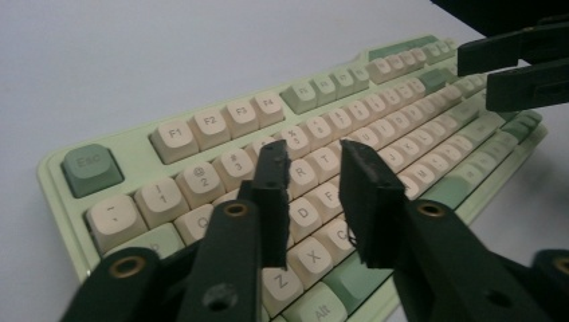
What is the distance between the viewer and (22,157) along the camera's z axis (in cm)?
15.3

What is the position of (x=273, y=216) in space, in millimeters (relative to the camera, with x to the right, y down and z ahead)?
(-3, 15, 79)

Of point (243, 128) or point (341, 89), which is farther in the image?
point (341, 89)

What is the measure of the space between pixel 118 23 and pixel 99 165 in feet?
0.59

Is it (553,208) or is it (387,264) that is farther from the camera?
(553,208)

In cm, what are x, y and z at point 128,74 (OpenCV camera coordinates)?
(-11.3, -6.3, 20.9)

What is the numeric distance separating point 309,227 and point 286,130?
0.06 metres

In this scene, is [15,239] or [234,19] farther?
[234,19]

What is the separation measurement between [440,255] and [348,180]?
0.141ft

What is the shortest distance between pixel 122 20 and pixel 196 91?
10.3 cm

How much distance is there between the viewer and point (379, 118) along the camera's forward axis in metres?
0.20

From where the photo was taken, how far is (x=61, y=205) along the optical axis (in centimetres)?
11.7

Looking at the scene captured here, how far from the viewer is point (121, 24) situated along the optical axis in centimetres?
24.1

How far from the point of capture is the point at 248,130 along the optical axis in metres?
0.16

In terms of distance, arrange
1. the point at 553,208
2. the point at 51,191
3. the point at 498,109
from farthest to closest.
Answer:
the point at 553,208 > the point at 498,109 > the point at 51,191

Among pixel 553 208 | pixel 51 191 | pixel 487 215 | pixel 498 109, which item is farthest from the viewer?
pixel 553 208

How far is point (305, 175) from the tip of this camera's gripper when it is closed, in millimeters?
42

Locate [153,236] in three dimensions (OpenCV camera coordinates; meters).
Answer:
(-0.051, 0.030, 0.113)

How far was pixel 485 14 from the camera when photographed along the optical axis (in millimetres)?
513

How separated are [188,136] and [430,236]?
11.4 cm

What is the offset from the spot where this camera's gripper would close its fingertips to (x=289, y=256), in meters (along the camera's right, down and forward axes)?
(-0.008, 0.040, 0.016)

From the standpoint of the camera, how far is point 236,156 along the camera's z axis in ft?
0.47

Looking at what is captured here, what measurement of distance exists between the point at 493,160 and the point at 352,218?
0.564ft

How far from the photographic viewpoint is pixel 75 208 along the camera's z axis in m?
0.12

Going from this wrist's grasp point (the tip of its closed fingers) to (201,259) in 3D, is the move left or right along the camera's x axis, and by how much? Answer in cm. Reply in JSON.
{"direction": "left", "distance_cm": 2.6}

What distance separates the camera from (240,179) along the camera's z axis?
0.14m

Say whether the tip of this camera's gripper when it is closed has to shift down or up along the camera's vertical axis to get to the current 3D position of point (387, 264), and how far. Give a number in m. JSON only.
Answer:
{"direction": "down", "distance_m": 0.027}
